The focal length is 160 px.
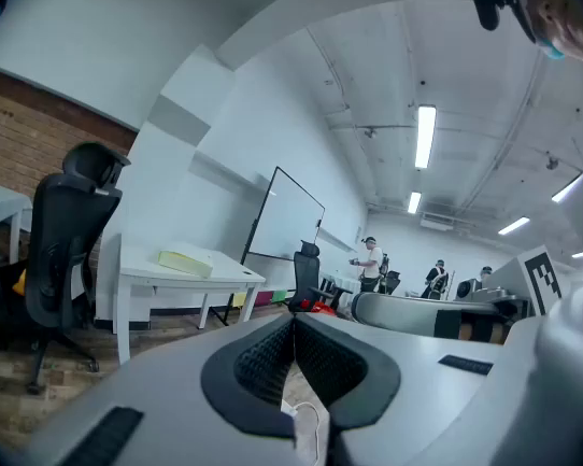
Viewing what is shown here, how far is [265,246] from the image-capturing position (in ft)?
5.301

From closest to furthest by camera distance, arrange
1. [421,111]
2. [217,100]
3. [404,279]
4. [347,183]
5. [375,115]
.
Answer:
[217,100], [421,111], [375,115], [347,183], [404,279]

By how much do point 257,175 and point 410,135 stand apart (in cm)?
251.4

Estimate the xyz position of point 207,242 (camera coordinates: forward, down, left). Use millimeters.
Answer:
(1417, 91, 792)

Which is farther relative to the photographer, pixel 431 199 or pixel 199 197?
pixel 431 199

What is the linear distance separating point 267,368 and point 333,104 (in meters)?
2.721

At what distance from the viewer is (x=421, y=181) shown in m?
3.035

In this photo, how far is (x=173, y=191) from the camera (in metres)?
0.961

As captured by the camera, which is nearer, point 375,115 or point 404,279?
point 375,115

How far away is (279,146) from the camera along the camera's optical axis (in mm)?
1673

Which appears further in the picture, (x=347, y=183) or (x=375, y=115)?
(x=347, y=183)

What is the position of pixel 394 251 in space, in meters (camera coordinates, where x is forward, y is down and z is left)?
(4.287, 0.537, -3.015)

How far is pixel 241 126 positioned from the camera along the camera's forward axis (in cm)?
126.0

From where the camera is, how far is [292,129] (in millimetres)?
1760

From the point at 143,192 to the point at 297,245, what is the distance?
167.7cm

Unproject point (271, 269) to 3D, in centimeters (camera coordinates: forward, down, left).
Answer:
(219.8, 50.8, 27.5)

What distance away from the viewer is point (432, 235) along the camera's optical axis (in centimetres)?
385.7

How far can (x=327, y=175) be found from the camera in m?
2.635

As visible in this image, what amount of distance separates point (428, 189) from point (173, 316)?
16.900ft

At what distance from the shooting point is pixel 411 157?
2.526 metres

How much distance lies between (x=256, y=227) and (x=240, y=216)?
0.302 m

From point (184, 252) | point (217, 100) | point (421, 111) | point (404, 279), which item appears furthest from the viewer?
point (404, 279)

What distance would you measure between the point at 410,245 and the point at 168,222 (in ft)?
17.572
